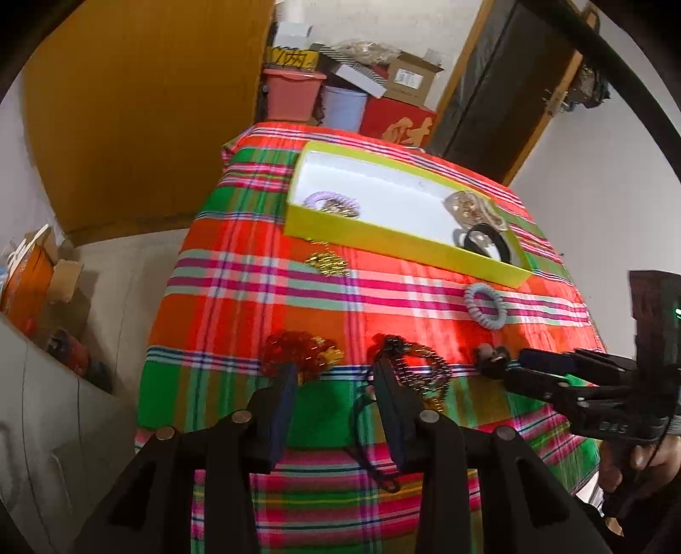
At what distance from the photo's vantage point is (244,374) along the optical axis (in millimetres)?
148

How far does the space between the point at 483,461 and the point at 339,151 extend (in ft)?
1.086

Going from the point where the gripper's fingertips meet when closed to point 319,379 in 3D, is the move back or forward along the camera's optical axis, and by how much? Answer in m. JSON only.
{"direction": "forward", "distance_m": 0.027}

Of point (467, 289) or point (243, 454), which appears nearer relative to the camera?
point (243, 454)

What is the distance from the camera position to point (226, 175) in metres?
0.257

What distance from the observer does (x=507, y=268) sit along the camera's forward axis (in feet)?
0.776

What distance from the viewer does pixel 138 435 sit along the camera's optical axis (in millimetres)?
105

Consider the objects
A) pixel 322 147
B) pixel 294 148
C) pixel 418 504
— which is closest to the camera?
pixel 418 504

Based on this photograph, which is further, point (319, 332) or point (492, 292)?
point (492, 292)

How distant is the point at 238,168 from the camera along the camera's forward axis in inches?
10.58

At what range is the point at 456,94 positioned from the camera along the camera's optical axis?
122.3cm

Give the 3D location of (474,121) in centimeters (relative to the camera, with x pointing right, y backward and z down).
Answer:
(101.0, -140.9, -129.7)

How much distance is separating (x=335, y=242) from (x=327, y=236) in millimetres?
10

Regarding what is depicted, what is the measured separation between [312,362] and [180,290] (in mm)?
109

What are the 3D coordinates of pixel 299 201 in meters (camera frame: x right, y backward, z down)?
(-0.038, -0.247, -0.095)

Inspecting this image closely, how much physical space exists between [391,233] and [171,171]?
75.1cm

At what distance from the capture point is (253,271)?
19.1 cm

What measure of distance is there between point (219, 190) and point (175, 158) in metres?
0.571

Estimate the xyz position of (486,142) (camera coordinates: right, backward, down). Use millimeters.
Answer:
(1194, -1576, -1239)

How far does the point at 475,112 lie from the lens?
134.7cm

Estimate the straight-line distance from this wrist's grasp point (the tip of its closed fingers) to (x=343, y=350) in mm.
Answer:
43

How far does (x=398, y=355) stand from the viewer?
6.90 inches

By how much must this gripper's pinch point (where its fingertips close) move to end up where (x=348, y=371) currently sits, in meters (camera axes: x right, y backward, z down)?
(0.007, -0.035, 0.013)

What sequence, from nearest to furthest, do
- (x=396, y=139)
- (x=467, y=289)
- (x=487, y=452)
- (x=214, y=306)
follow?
1. (x=487, y=452)
2. (x=214, y=306)
3. (x=467, y=289)
4. (x=396, y=139)

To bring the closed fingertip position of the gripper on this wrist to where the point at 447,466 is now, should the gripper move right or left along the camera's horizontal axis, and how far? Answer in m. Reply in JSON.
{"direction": "right", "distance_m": 0.029}

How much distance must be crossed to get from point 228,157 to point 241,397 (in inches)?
18.23

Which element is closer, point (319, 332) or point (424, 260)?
point (319, 332)
